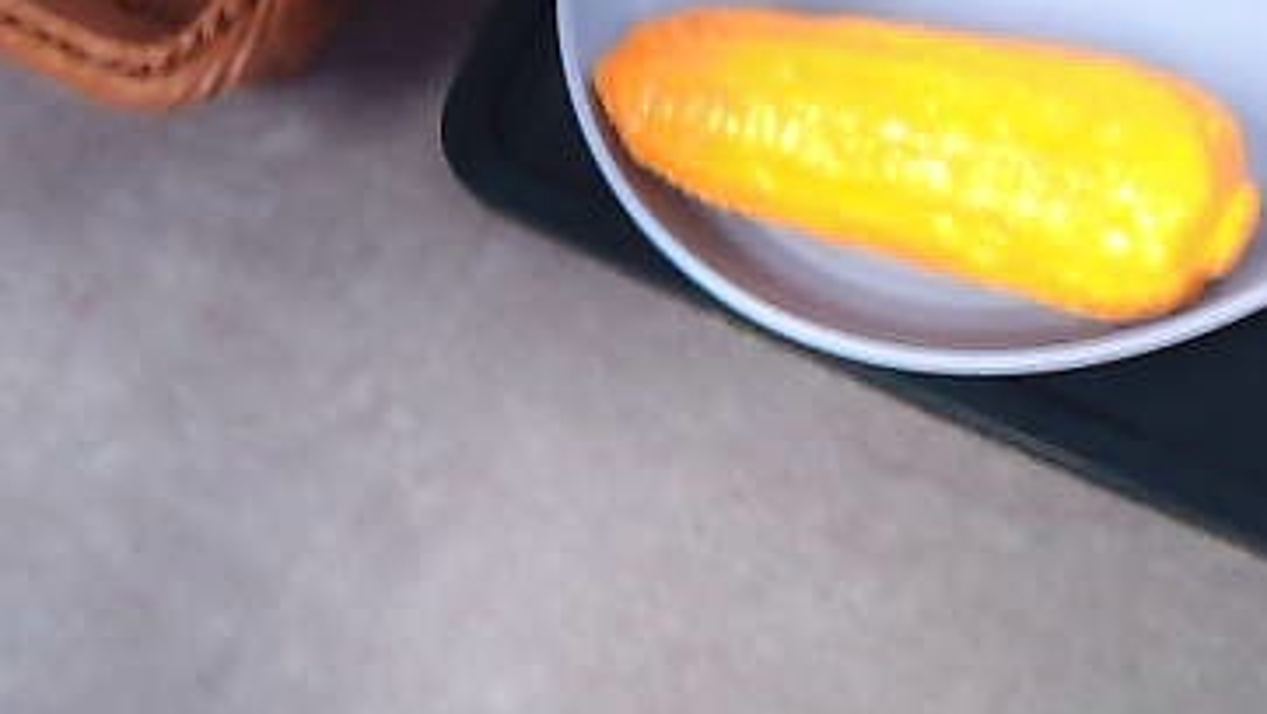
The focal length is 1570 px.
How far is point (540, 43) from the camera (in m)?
0.39
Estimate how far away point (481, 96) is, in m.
0.39
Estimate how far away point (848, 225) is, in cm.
31.7
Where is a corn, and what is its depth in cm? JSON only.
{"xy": [1069, 176], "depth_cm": 28.7}
